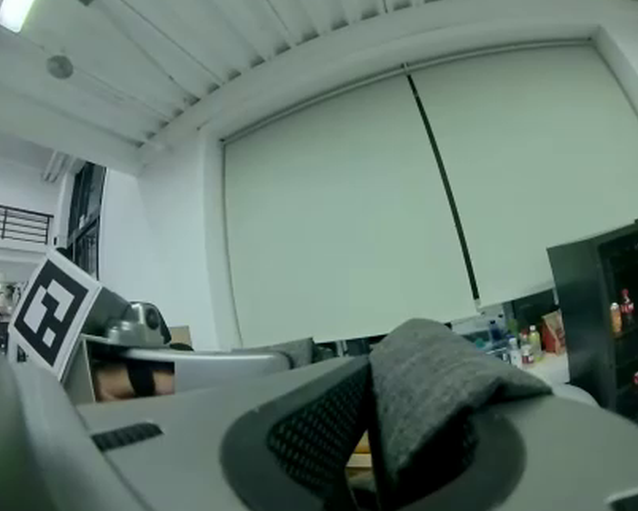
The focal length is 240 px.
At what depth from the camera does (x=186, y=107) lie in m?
1.962

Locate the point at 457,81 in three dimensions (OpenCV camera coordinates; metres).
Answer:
(0.916, -1.231, 1.240)

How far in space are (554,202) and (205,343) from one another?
2.592 m

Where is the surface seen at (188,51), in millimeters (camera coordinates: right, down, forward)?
(-1061, -1457, 1394)

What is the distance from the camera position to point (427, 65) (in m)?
1.324

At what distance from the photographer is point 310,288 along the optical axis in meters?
1.630

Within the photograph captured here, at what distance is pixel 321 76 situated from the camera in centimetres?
152.5

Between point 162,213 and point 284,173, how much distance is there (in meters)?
1.270

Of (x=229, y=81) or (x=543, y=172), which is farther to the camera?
(x=229, y=81)

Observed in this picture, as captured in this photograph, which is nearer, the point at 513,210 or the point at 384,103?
the point at 513,210

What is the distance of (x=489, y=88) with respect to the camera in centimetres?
114.0

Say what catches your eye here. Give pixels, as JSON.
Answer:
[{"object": "grey strap", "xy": [437, 384]}]

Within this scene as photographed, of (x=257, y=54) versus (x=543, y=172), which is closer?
(x=543, y=172)

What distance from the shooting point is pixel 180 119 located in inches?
80.29

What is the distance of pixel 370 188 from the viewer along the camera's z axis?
4.859 feet

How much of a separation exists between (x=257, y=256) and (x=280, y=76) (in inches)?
54.23

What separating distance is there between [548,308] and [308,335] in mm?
1724

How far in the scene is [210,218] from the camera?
6.238 ft
